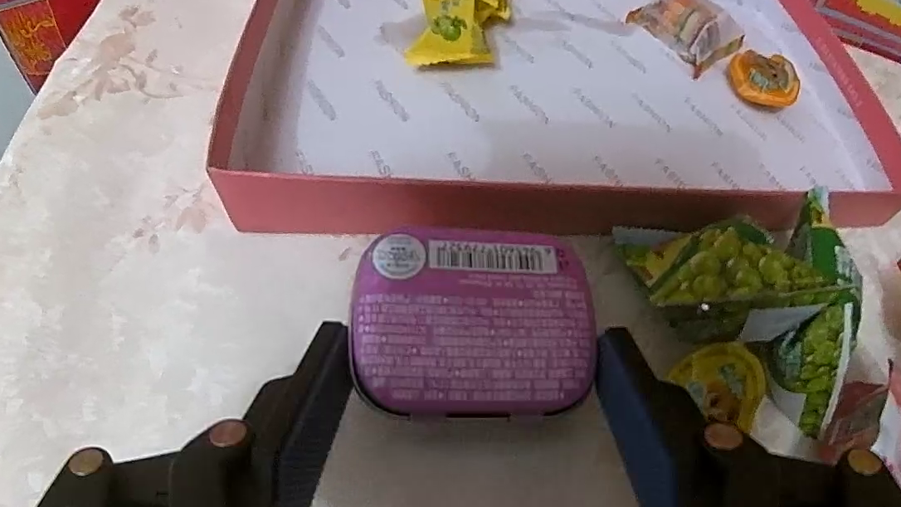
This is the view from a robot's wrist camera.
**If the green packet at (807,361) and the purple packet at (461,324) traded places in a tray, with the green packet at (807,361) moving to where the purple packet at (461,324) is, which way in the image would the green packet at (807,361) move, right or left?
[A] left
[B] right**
[A] left

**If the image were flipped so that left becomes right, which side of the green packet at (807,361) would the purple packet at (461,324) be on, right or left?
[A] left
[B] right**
[B] right

